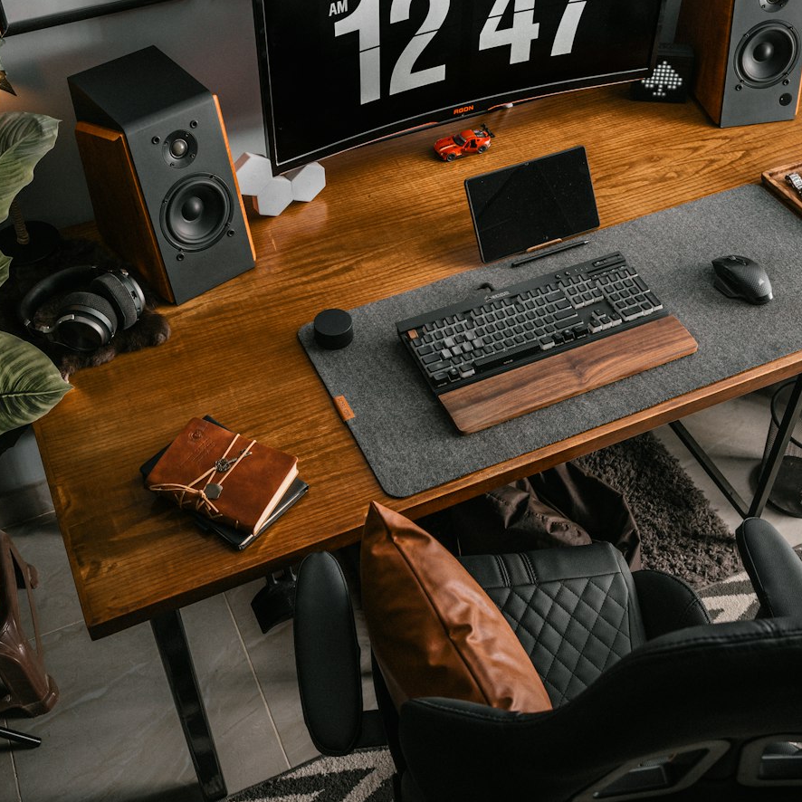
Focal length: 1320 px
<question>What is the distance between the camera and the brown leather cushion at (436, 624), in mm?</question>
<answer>About 1421 millimetres.</answer>
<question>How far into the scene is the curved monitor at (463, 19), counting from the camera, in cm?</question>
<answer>212.7 centimetres from the camera.</answer>
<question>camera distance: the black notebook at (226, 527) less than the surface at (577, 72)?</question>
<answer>Yes.</answer>
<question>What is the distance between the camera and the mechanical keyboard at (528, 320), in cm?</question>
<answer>Somewhere near 197.0 centimetres.</answer>
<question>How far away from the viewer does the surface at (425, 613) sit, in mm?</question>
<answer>1430 millimetres from the camera.</answer>
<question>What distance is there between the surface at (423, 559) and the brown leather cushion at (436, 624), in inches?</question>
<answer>roughly 3.1 inches</answer>
